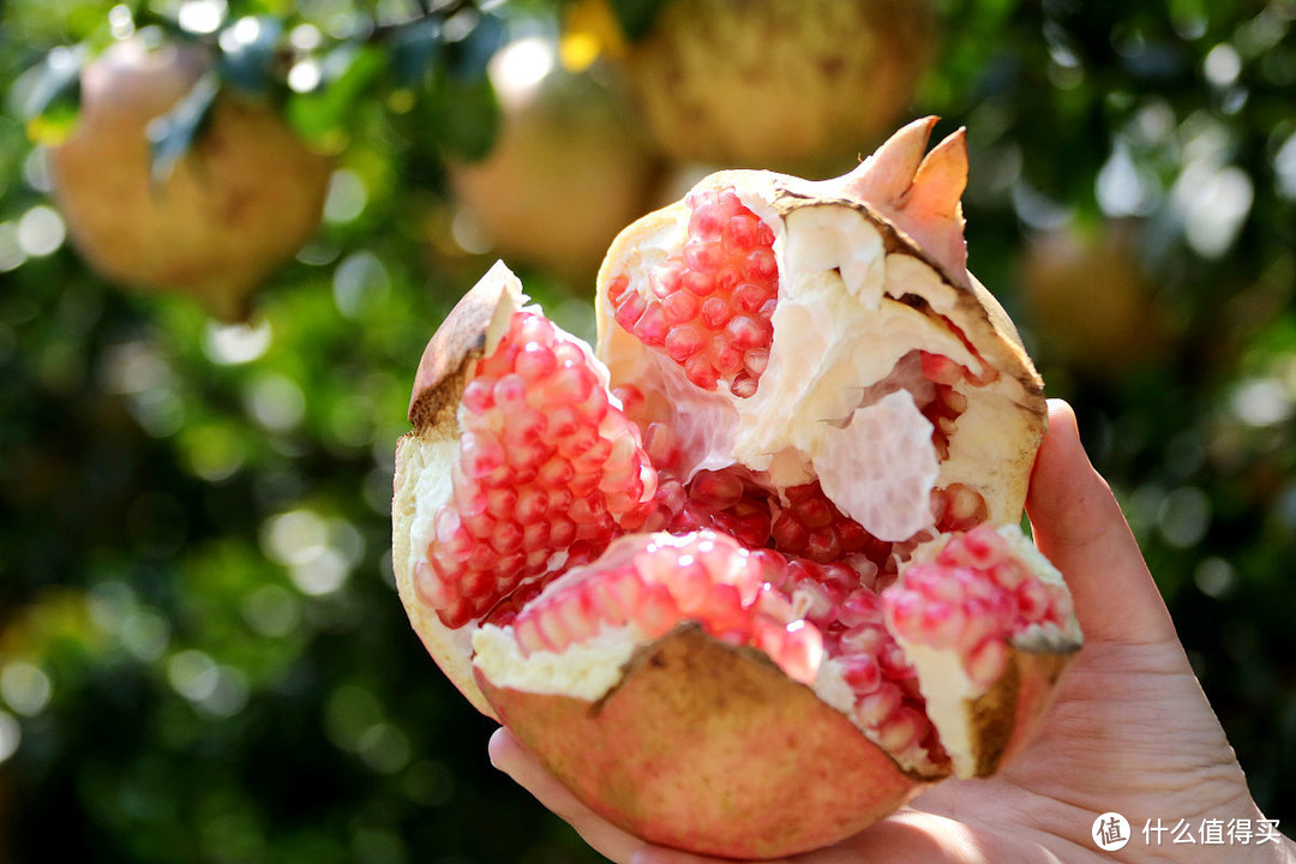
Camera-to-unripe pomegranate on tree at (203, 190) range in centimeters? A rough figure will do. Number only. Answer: 62
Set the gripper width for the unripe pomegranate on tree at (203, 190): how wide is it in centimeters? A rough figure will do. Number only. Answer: 9
